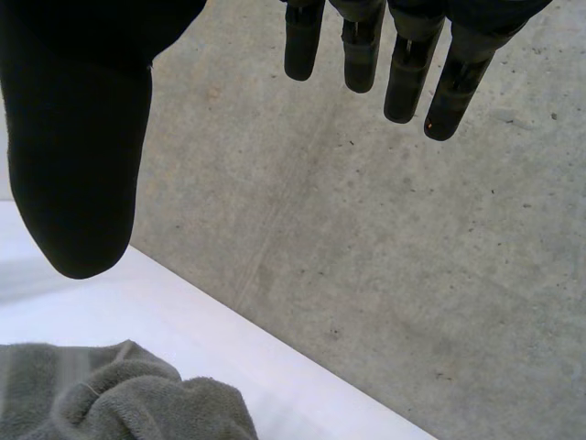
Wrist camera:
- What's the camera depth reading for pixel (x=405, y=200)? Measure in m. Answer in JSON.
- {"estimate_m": 0.672}
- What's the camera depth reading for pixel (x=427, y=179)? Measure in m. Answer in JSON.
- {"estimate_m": 0.659}
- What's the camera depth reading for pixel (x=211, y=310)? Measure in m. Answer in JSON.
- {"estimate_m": 0.747}
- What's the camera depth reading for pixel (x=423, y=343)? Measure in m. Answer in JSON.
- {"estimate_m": 0.666}
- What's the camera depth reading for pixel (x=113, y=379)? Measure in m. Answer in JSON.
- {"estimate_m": 0.381}
